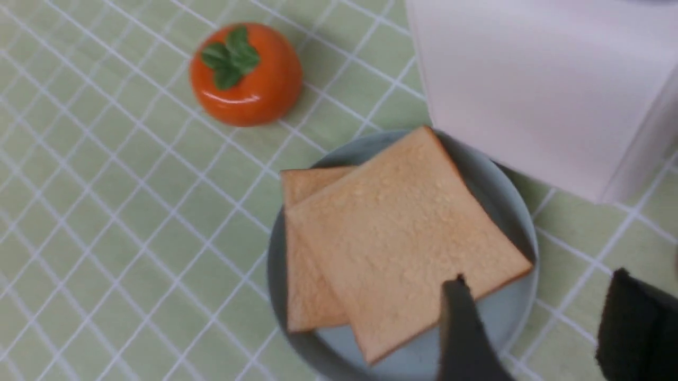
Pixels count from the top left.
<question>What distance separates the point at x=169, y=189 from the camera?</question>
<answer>43.4cm</answer>
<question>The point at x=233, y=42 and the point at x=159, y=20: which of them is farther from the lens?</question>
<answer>the point at x=159, y=20</answer>
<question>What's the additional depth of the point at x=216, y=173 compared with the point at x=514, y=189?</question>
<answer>10.5cm</answer>
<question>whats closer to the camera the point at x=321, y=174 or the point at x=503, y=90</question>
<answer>the point at x=503, y=90</answer>
